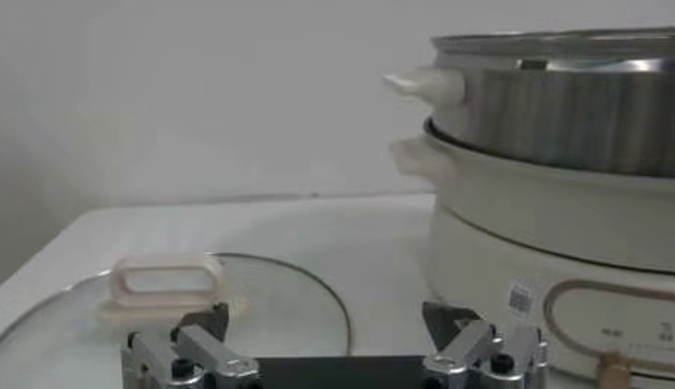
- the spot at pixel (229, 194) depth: 26.9 in
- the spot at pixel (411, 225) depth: 23.5 in
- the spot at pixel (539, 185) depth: 12.0 in
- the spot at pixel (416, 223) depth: 23.7 in
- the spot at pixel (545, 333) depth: 12.8 in
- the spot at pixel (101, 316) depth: 14.2 in
